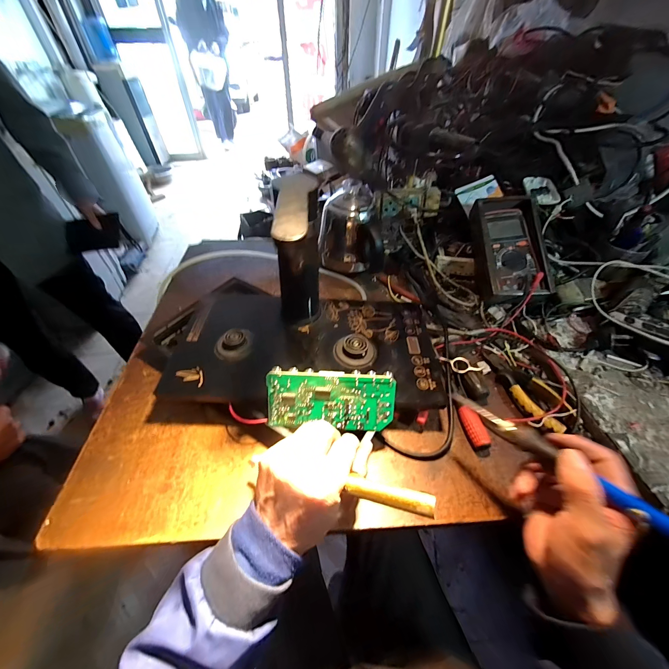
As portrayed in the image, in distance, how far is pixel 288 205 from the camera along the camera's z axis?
0.293 m

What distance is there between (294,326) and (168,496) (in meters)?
0.259

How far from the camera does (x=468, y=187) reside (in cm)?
65.8

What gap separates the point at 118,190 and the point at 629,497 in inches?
96.74

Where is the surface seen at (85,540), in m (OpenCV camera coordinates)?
(-0.249, 0.207, 0.295)

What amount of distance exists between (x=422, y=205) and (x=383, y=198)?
83mm

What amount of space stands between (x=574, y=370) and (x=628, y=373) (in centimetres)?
7.6

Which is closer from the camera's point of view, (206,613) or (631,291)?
(206,613)

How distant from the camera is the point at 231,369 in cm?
44.2

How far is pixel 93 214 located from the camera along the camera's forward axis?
0.831 meters

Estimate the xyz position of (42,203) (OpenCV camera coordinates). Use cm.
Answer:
(-79.6, -35.8, 80.5)

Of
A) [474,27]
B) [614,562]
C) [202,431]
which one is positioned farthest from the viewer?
[474,27]

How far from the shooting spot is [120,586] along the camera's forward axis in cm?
82.2

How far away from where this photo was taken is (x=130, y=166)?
81.37 inches

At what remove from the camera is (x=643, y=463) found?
13.64 inches

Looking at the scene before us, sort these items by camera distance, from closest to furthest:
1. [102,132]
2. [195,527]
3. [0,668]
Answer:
[195,527], [0,668], [102,132]

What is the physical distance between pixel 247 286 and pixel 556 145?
2.459 feet

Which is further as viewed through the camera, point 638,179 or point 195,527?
point 638,179

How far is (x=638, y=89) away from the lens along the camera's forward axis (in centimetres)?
82.3

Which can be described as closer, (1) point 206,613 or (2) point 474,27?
(1) point 206,613

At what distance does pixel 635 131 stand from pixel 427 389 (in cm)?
82.4

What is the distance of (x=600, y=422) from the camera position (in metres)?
0.382

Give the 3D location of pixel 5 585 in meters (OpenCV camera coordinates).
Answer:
(-0.908, 0.695, 0.815)
